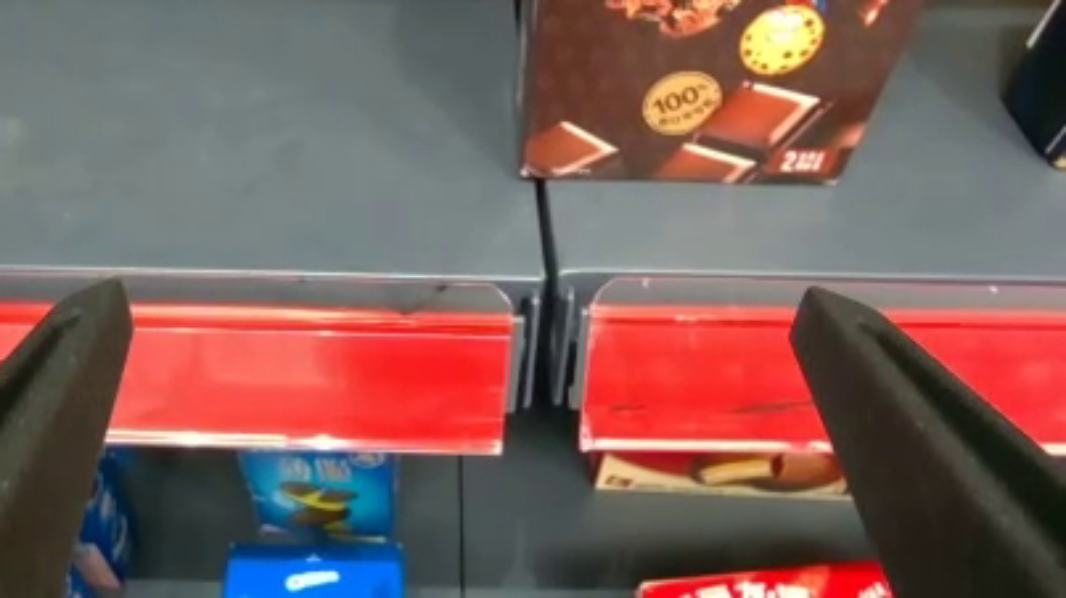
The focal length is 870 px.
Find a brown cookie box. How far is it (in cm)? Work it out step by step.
Location: (744, 9)
Endpoints: (527, 16), (913, 24)
Size in the image = sqrt((913 - 527)^2 + (24 - 16)^2) = 386 px
True size: about 8.8 cm
Depth = focal length * true size / size in the image = 870 * 8.8 / 386 = 19.8 cm
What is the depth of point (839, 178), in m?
0.237
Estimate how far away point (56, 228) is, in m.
0.236
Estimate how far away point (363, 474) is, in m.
0.545
